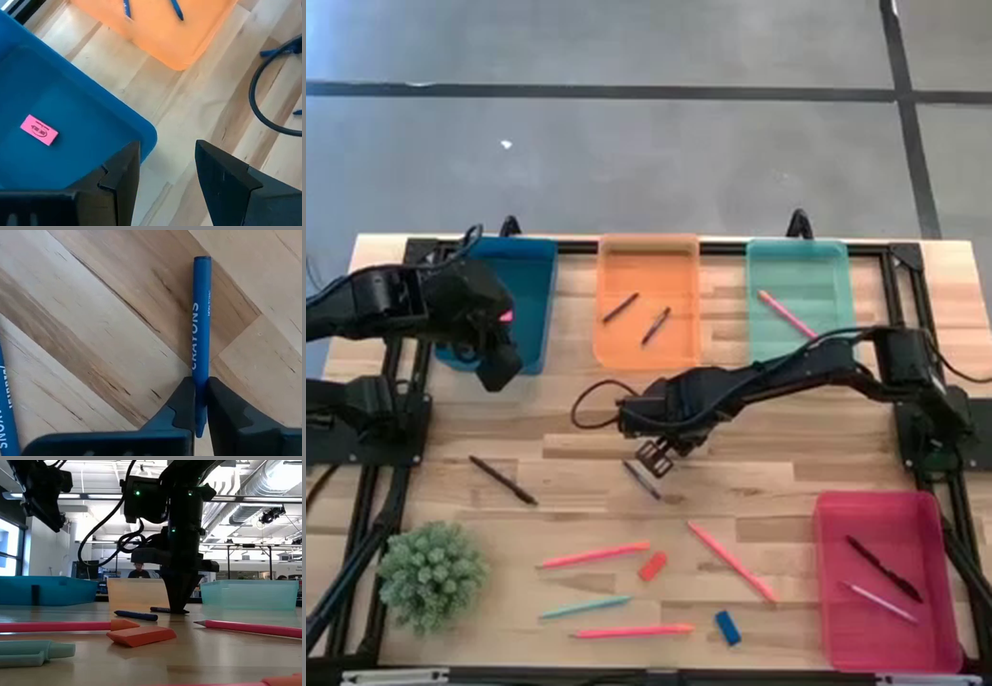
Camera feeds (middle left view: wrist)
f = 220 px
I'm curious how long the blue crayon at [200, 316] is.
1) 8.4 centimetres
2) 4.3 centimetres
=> 1
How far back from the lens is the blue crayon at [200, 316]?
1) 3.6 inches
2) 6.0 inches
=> 1
